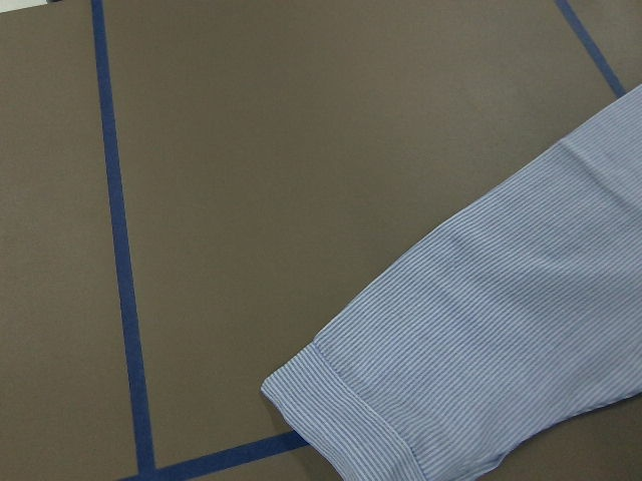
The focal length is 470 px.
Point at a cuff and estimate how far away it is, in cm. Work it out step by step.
Position in the image: (313, 398)
Edge pixels: (321, 453), (370, 407)
Span in the image = √((370 - 321)² + (453 - 407)²) = 67 px
True span ≈ 3.7 cm
Distance = focal length · true span / span in the image = 470 · 3.7 / 67 = 26.0 cm
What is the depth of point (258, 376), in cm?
28.9
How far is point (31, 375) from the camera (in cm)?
28.8
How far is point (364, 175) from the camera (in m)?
0.34
